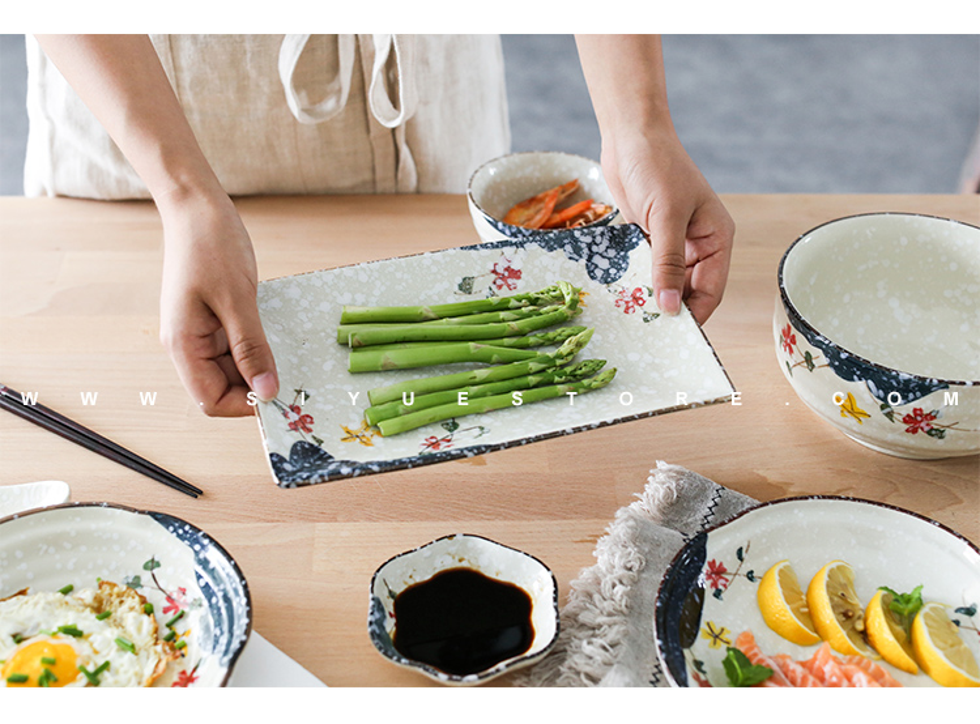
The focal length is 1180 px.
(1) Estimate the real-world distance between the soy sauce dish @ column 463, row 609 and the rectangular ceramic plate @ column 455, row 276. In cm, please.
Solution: 25.1
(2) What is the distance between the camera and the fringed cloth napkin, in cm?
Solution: 69.0
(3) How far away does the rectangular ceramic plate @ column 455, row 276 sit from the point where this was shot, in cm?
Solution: 82.1
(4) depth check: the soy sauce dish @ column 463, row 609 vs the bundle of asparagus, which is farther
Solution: bundle of asparagus
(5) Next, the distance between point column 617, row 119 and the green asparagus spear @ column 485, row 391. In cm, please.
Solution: 25.6
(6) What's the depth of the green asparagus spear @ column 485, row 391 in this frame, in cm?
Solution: 75.3
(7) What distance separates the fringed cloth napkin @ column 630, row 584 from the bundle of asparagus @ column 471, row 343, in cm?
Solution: 19.3
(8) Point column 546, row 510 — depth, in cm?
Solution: 75.4
